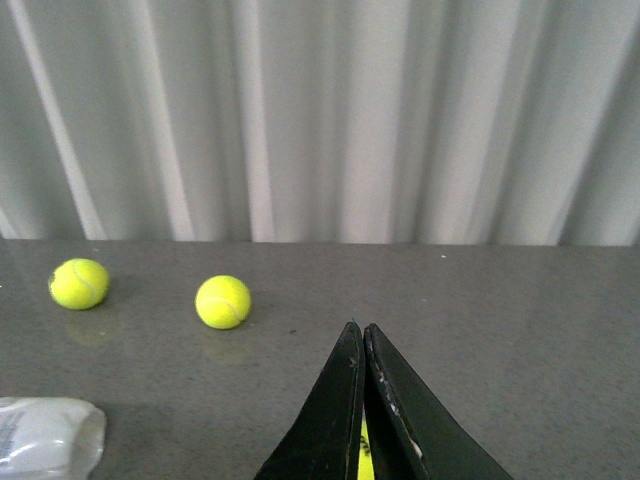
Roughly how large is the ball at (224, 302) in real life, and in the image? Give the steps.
True size ≈ 6.7 cm
Edges: (195, 302), (250, 302)
Size in pixels = 250 − 195 = 55 px
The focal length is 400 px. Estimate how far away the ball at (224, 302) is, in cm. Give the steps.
Depth = focal length × true size / size in pixels = 400 × 6.7 / 55 = 48.7 cm
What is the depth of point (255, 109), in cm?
58.7
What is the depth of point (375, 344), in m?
0.089
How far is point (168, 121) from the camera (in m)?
0.590
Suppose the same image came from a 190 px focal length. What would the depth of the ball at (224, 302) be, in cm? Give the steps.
Depth = focal length × true size / size in pixels = 190 × 6.7 / 55 = 23.1 cm
